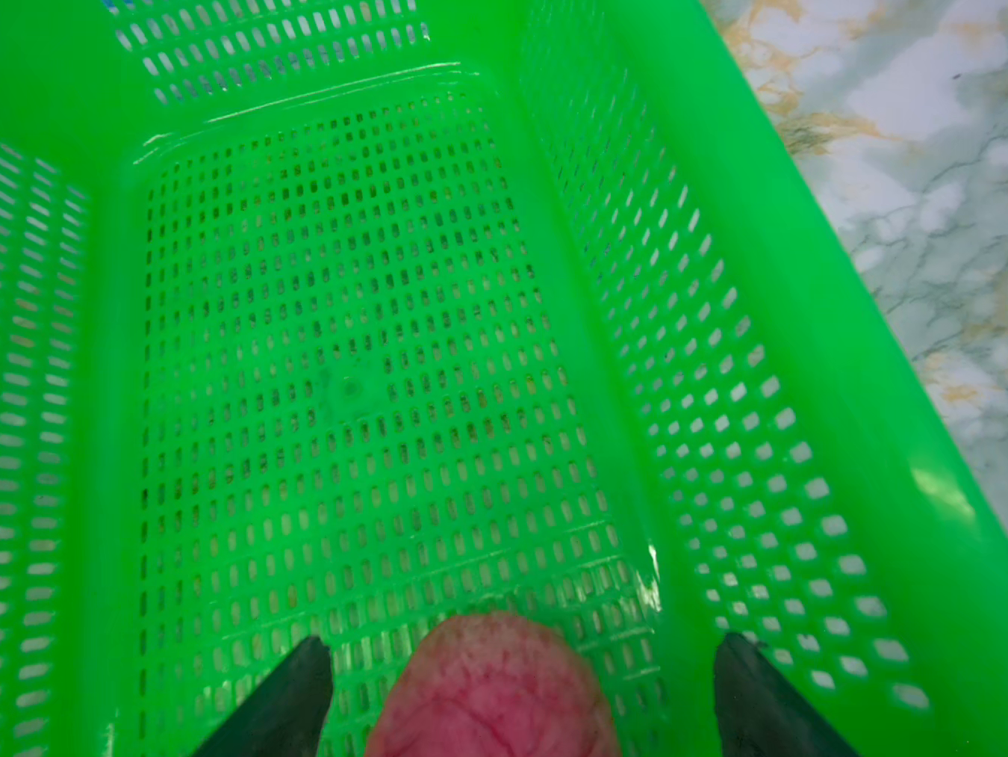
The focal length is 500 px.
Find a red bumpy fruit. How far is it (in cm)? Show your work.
Position in the image: (491, 717)
Opposite edges: (376, 725), (611, 725)
Size in pixels = 611 - 376 = 235 px
Physical size ≈ 5.3 cm
Distance = focal length * physical size / size in pixels = 500 * 5.3 / 235 = 11.3 cm
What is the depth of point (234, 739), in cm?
6.8
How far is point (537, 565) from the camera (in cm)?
17.3
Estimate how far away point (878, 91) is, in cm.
24.1
